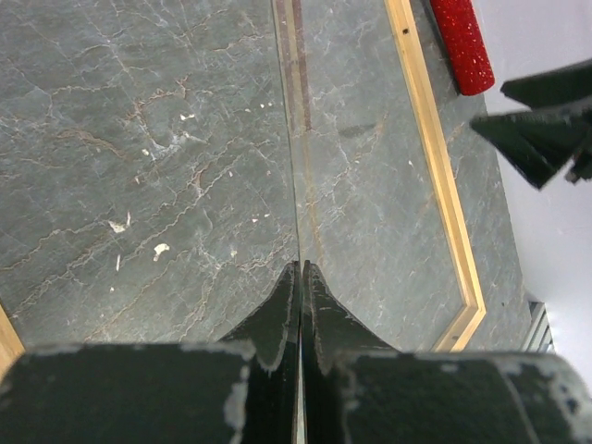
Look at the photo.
Looking at the spot at pixel (x=166, y=19) and the spot at pixel (x=29, y=232), the camera sits closer to the spot at pixel (x=29, y=232).
The depth of the spot at pixel (x=162, y=159) is 21.8 cm.
Measured in 3D, the distance from the spot at pixel (x=157, y=325) to the spot at pixel (x=420, y=286) is 26.6 cm.
